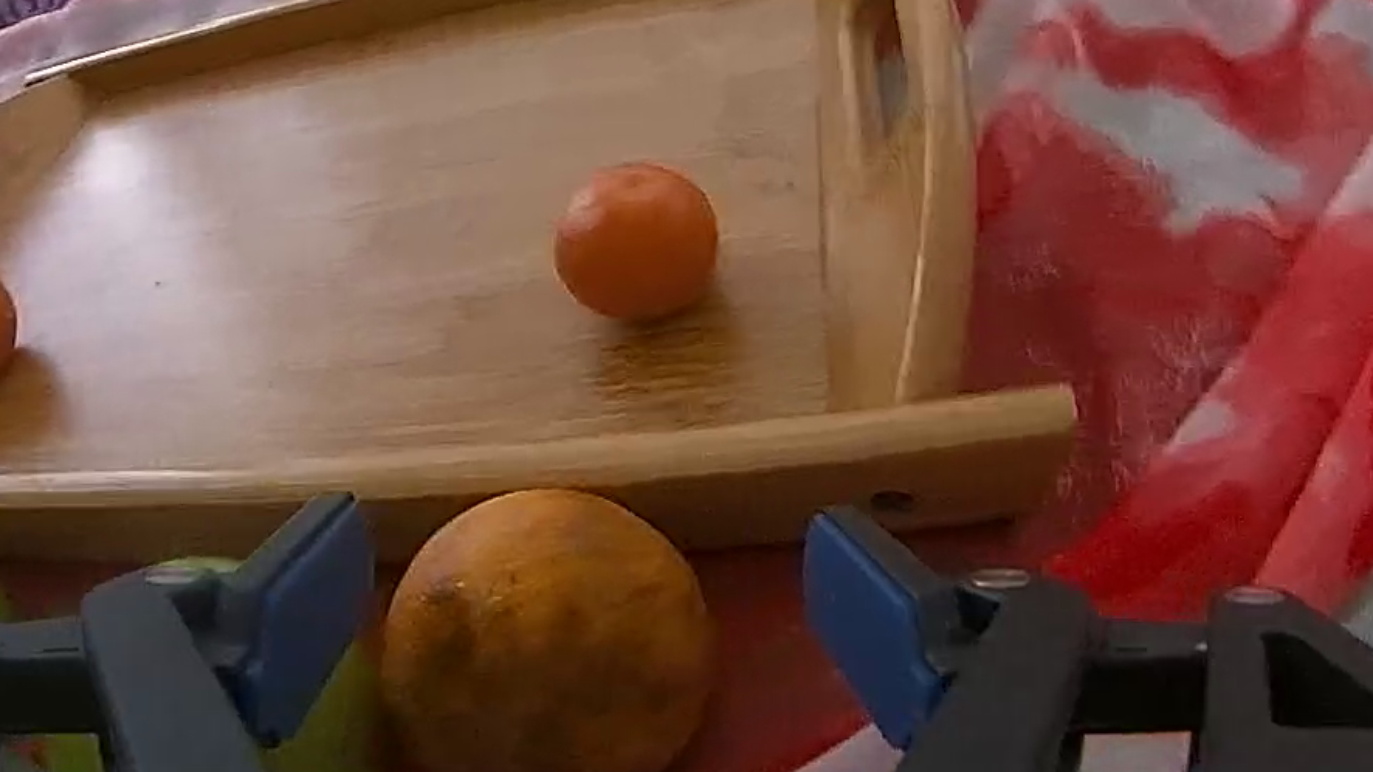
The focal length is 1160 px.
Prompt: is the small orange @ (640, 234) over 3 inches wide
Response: nope

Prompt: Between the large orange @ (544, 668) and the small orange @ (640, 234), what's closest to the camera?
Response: large orange

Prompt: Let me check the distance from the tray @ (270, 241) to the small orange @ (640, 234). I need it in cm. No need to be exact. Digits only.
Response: 13

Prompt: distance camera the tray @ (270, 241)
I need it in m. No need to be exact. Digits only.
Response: 0.32

